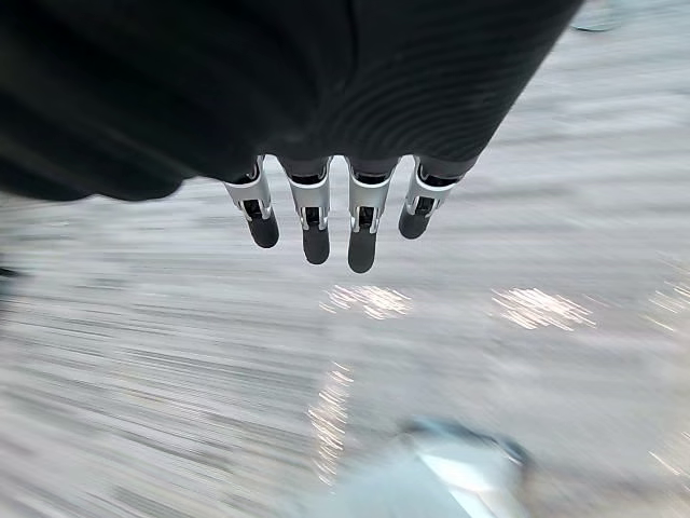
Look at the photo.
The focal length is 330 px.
Q: Tell which is farther away: the spot at (x=500, y=81) or the spot at (x=279, y=154). Reply in plain English.
A: The more distant is the spot at (x=279, y=154).
Q: Tell which is farther away: the spot at (x=382, y=171) or the spot at (x=360, y=137). Reply in plain English.
A: Farther: the spot at (x=382, y=171)
Q: Straight-line distance, the spot at (x=424, y=155) to the spot at (x=360, y=137)? A rough figure will do. Reply in plain English.
A: Best guess: 2 cm.
